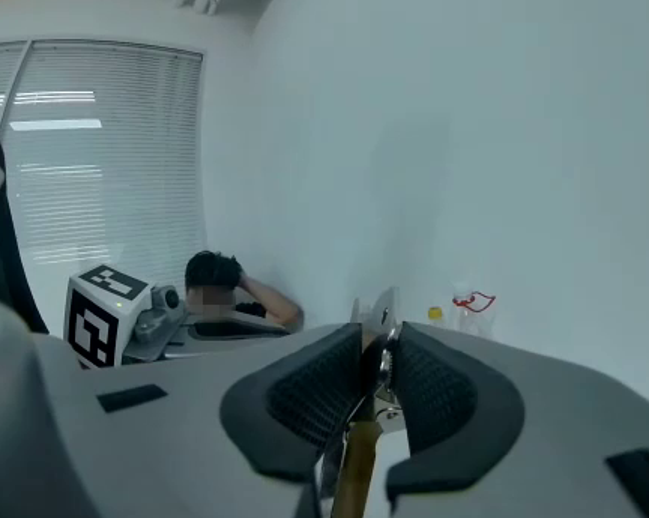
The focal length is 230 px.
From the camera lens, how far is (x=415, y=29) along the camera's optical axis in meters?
0.32

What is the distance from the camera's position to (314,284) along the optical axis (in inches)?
29.56

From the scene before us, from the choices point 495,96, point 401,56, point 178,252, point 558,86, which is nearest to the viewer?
point 558,86

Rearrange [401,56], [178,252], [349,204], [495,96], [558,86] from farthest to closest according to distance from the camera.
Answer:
[178,252]
[349,204]
[401,56]
[495,96]
[558,86]

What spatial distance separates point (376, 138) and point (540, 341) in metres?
0.54

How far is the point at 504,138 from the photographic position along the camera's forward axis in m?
0.26

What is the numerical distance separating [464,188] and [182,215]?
1.26 metres

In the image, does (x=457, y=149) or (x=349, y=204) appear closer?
(x=457, y=149)

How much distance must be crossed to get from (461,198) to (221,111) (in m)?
1.42

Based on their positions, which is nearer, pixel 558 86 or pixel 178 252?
pixel 558 86

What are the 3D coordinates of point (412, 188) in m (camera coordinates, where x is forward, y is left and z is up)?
(0.430, -0.181, 0.145)

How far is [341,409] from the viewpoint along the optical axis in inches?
3.82

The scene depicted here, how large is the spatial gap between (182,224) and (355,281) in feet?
3.21

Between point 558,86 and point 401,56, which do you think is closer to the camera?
point 558,86

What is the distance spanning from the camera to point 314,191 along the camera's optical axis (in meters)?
0.69

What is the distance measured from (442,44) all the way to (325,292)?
714mm

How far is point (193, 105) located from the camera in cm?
109.4

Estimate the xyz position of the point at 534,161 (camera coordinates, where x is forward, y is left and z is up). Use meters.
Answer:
(0.234, -0.323, 0.141)

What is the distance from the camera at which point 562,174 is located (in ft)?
0.67

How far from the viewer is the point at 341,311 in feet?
2.21

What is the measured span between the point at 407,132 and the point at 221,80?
1.40 m

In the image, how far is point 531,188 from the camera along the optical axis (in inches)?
9.86

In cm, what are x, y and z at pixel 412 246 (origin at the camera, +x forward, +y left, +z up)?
(46.4, -18.7, 2.2)
